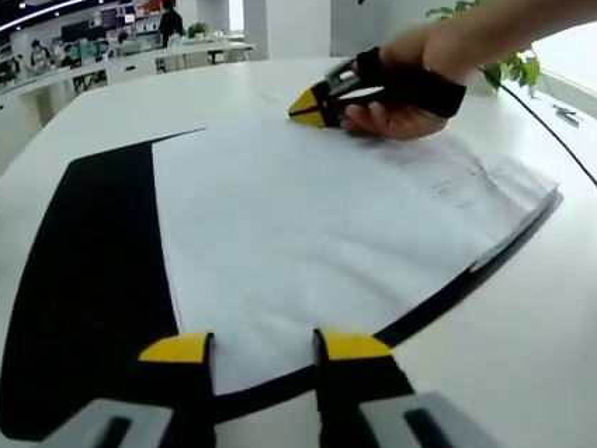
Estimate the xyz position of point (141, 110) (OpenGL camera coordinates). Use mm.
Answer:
(-272, 196, -435)

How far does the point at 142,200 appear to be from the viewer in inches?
8.37

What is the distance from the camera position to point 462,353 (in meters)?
0.12

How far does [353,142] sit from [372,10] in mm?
3304

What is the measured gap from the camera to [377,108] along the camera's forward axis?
23.8cm

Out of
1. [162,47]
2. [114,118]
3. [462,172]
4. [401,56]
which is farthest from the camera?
[162,47]

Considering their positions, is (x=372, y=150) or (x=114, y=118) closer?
(x=372, y=150)

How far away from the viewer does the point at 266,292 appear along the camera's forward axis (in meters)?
0.14

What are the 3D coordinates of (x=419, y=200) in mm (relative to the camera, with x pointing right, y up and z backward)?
(89, 16, -204)

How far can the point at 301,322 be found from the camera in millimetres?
132

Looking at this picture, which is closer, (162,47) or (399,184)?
(399,184)

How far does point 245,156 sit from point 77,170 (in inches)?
7.57

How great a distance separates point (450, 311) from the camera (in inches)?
5.50

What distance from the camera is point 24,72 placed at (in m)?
2.96

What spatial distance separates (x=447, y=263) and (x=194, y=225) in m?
0.16

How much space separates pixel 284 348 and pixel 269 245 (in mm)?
68

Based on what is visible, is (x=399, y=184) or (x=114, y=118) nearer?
(x=399, y=184)

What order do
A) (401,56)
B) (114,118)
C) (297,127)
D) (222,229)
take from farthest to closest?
(114,118)
(297,127)
(401,56)
(222,229)

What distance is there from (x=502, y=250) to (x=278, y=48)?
2850 millimetres

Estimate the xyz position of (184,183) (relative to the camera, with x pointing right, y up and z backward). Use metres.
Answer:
(-0.094, 0.033, -0.232)

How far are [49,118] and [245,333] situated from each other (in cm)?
315.5

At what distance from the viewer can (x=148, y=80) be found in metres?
0.71

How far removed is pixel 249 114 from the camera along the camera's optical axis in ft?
1.27
